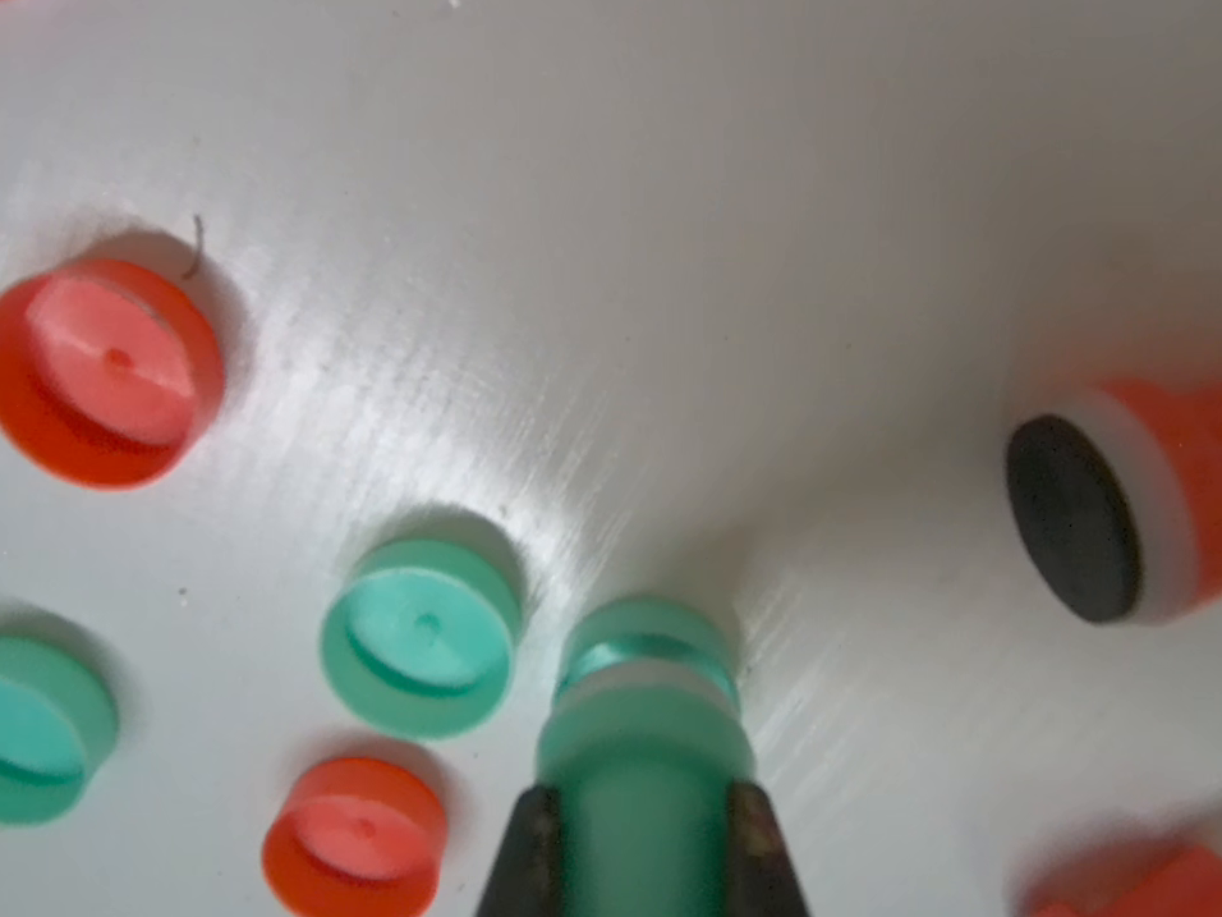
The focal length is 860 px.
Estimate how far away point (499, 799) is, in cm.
13.3
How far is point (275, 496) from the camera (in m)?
0.115
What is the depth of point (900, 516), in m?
0.117
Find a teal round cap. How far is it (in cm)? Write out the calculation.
Position in the image: (421, 627)
Edges: (324, 620), (512, 658)
Span in the image = √((512 - 324)² + (658 - 620)²) = 192 px
True span ≈ 2.6 cm
Distance from the camera = focal length · true span / span in the image = 860 · 2.6 / 192 = 11.6 cm
